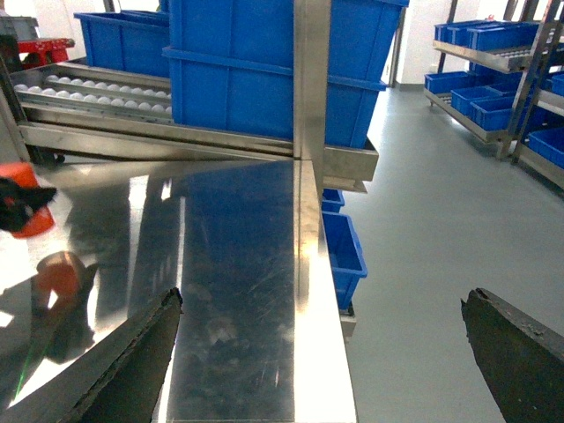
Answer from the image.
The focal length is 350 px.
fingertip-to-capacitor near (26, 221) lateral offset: left: 31 cm
